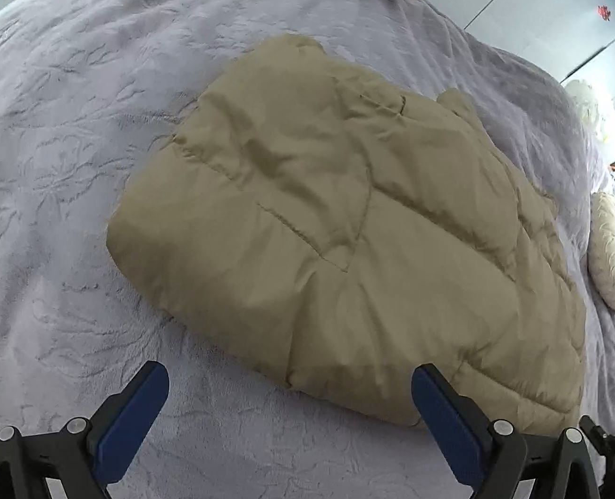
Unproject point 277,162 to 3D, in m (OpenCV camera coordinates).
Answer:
(-0.015, -0.044, 0.143)

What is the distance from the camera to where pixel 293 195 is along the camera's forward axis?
0.470ft

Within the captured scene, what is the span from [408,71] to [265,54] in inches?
10.54

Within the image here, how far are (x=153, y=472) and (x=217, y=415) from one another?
4.5cm

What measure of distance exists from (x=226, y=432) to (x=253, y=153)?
13.9 centimetres

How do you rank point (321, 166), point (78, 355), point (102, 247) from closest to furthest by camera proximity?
point (78, 355), point (102, 247), point (321, 166)

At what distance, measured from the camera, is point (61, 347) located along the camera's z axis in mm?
95

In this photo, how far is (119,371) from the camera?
0.105m

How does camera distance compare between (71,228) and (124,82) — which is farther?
(124,82)

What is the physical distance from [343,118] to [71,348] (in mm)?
197

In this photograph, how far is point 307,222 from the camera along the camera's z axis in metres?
0.141

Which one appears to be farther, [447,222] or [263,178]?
[447,222]

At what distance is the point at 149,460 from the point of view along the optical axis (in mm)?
93

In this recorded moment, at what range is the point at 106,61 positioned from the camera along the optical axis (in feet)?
0.508

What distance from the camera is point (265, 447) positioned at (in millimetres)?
119

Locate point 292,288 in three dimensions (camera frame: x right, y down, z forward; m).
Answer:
(-0.006, 0.017, 0.126)

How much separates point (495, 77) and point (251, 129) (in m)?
0.727

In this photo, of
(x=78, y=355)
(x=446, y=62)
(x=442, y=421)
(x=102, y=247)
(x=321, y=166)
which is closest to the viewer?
(x=442, y=421)

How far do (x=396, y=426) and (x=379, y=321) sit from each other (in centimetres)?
8.0

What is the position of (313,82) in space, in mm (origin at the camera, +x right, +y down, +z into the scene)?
(5, -109, 168)

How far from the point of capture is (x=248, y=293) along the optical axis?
0.389ft

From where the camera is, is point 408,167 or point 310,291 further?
point 408,167

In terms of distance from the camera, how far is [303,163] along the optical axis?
0.486 feet
